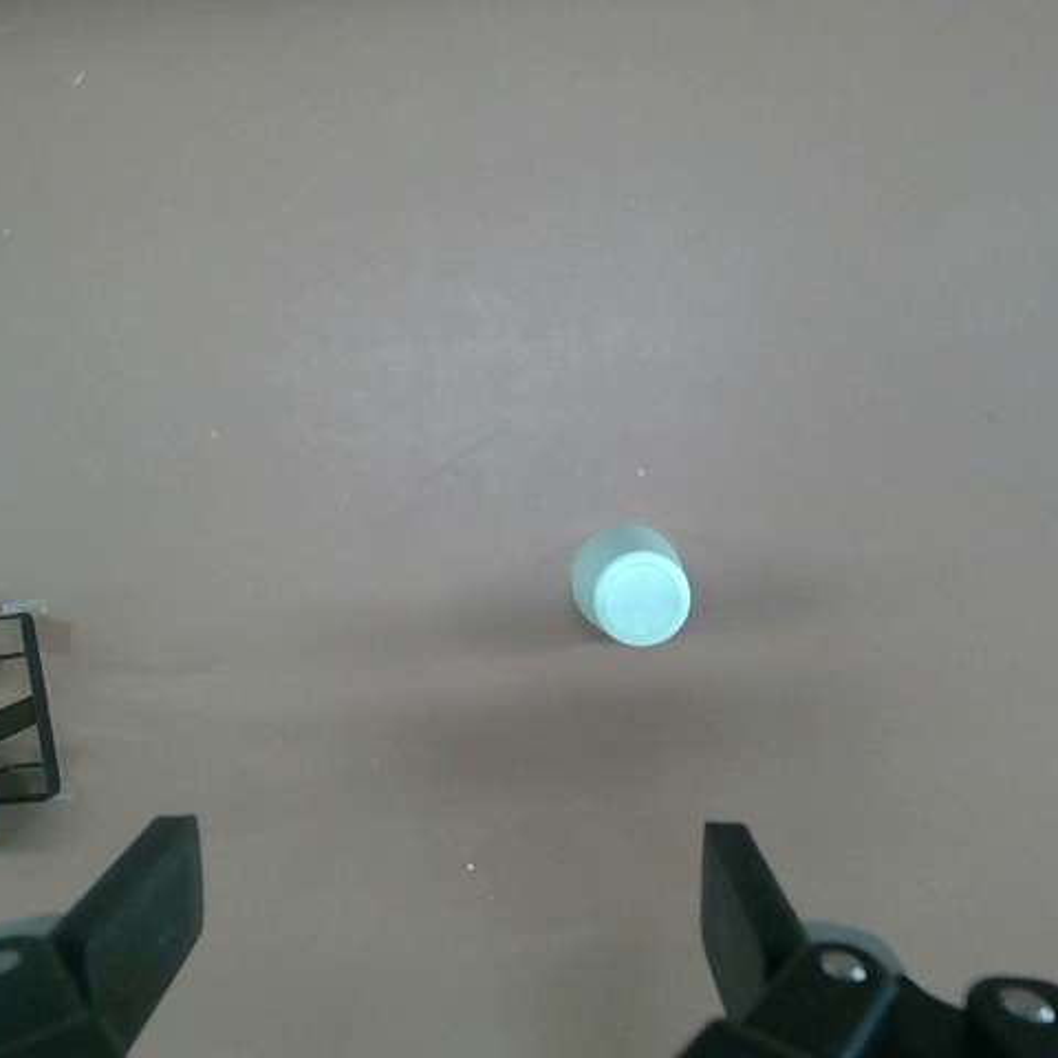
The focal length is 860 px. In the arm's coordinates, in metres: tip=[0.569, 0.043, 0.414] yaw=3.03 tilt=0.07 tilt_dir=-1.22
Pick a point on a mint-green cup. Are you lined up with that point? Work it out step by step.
Mint-green cup: at (631, 585)
Where the gripper would land: (515, 589)
Offset right in the image ≈ 0.069 m
Offset up in the image ≈ 0.013 m
Image right, in the arm's axes = (cos(yaw), sin(yaw)) = (cos(3.03), sin(3.03)) = (-0.994, 0.111)
Image up, in the arm's axes = (-sin(yaw), cos(yaw)) = (-0.111, -0.994)
Move = offset right × image right + offset up × image up = 0.069 × (-0.994, 0.111) + 0.013 × (-0.111, -0.994) = (-0.070, -0.005) m
Target = tip + move = (0.569, 0.043) + (-0.070, -0.005) = (0.499, 0.038) m
Length of the move = √((-0.070)² + (-0.005)²) = 0.070 m
Lined up (within 0.02 m)? 0.070 ≥ 0.02, so no
